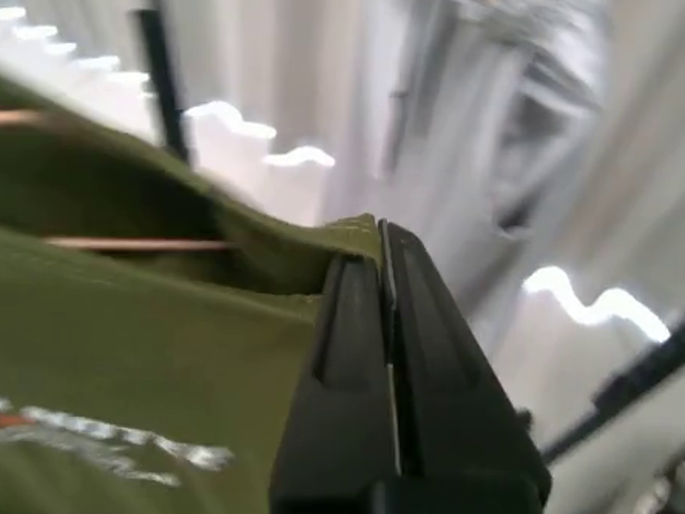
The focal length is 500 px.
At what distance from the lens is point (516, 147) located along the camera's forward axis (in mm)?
311

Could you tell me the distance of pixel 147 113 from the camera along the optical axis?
5.406 ft

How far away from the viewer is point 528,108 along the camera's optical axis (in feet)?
0.98

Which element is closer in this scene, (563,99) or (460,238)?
(563,99)

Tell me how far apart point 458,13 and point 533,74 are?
10.8 cm

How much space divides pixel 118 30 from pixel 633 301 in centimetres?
178.9

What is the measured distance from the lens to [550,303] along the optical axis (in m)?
1.33

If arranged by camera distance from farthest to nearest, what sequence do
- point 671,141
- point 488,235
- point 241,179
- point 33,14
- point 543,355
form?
1. point 33,14
2. point 241,179
3. point 543,355
4. point 671,141
5. point 488,235

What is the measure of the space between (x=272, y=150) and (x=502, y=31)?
1.33m

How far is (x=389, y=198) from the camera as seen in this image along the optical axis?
22.73 inches

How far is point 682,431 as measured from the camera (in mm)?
1146

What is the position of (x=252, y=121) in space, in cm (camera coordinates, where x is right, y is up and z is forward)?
(-29.7, 45.0, 163.1)

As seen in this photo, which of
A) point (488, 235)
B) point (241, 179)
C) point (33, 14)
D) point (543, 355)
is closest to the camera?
point (488, 235)

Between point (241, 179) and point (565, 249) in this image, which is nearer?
point (565, 249)

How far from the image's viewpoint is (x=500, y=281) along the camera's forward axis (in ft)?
1.27

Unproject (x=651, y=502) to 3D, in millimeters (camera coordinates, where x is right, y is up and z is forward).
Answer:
(370, -293, 593)

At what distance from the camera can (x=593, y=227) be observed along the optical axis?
121.2 cm

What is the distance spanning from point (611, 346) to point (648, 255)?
24.9 centimetres

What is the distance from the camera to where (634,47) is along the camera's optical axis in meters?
0.90

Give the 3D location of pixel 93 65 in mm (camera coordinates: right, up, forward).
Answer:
(-916, 705, 1789)

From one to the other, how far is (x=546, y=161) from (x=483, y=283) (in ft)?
0.41

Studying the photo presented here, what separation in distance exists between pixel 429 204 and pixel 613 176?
2.753 feet

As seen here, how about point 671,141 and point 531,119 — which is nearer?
point 531,119
